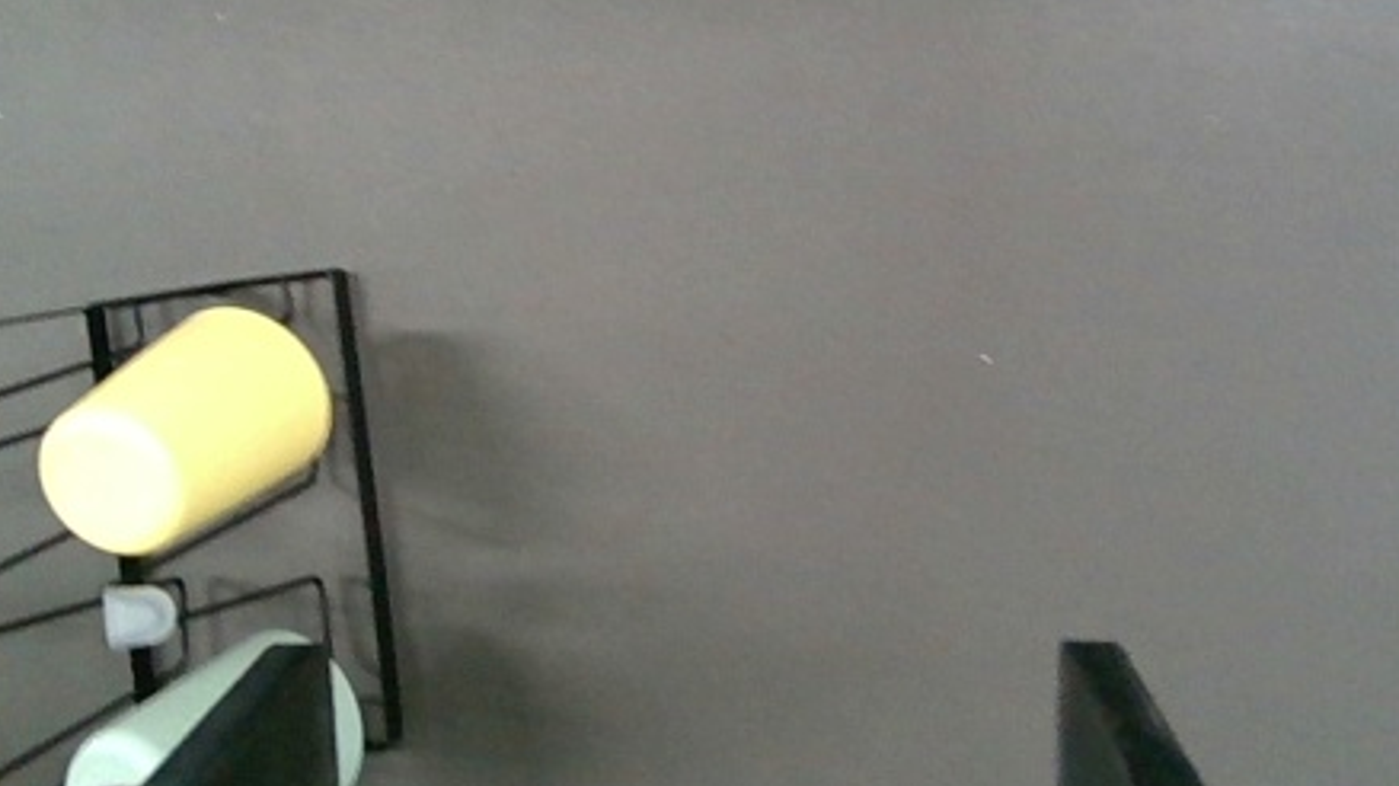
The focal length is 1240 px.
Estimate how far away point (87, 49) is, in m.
0.59
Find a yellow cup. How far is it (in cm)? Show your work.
Position in the image: (215, 413)
Edge pixels: (61, 516), (308, 351)
Span in pixels = √((308 − 61)² + (516 − 351)²) = 297 px
Actual span ≈ 11.5 cm
Distance from the camera = focal length × actual span / span in pixels = 1240 × 11.5 / 297 = 48.0 cm
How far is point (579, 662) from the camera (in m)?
0.56
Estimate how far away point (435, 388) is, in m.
0.57
